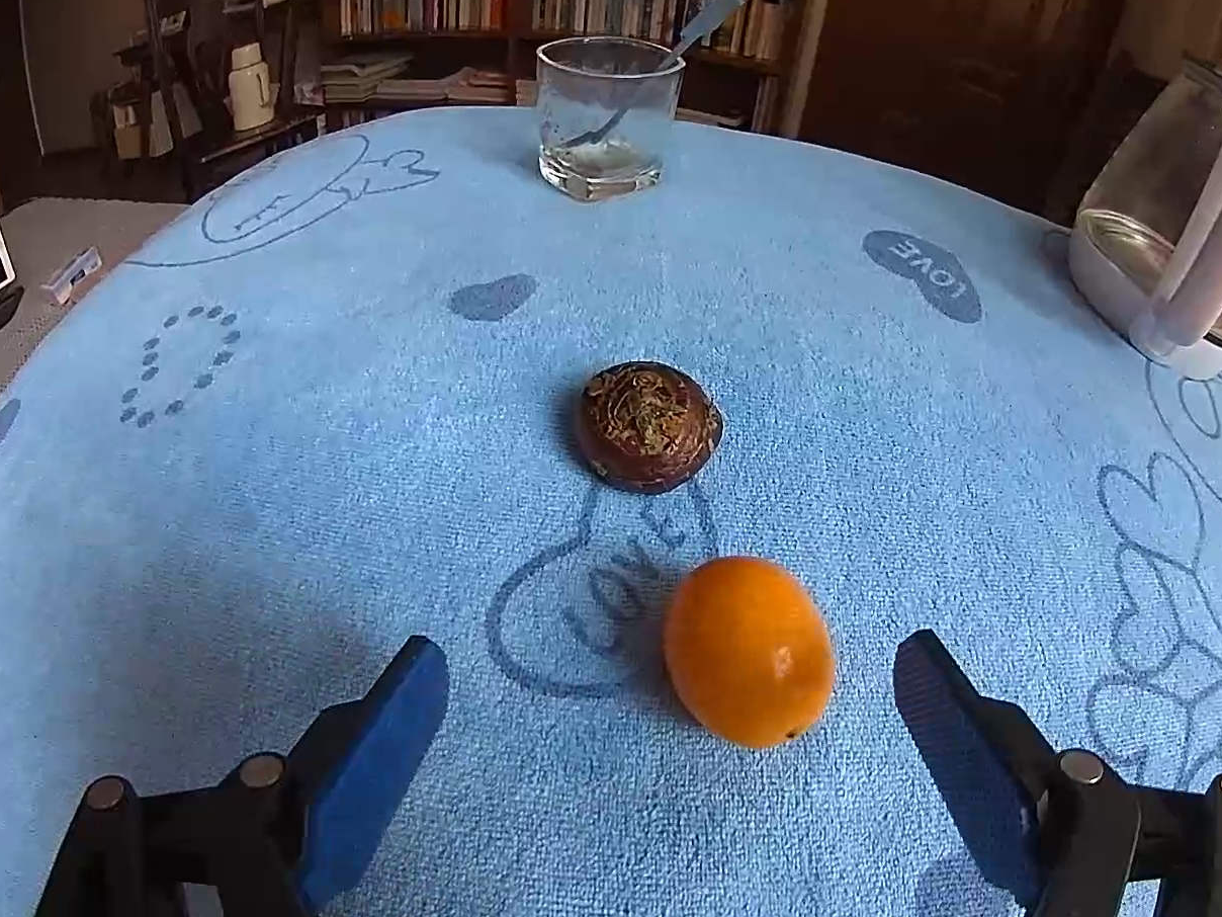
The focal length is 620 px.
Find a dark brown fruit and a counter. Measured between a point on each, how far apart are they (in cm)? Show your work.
Dark brown fruit: pixel (649, 426), depth ≈ 16.9 cm
Counter: pixel (273, 510), depth ≈ 15.2 cm
Offset in the image plane ≈ 11.1 cm
Depth offset = 16.9 − 15.2 = 1.7 cm
Distance = √(offset in the image plane² + depth offset²) = √(11.1² + 1.7²) = 11.2 cm
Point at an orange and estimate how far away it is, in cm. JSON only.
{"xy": [749, 652], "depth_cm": 12.0}
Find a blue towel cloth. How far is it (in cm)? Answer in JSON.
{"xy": [779, 915], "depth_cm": 10.9}
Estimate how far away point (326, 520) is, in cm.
15.4
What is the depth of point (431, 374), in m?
0.19
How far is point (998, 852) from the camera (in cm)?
6.4
